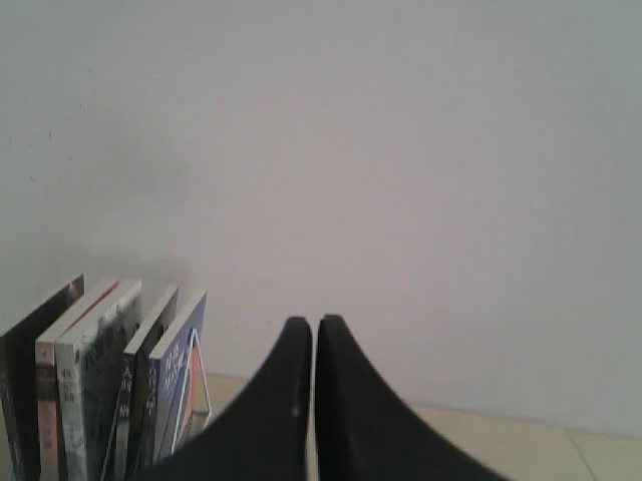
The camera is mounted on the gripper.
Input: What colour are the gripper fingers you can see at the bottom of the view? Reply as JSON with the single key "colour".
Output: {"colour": "black"}
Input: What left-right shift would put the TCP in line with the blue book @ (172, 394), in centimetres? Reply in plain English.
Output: Seen from the wrist camera, the blue book @ (172, 394) is offset from the fingertips by 14.0 cm left.
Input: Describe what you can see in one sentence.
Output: A row of upright books stands at the left on a light surface in front of a plain pale wall, with dark gripper fingers reaching in from the bottom of the view.
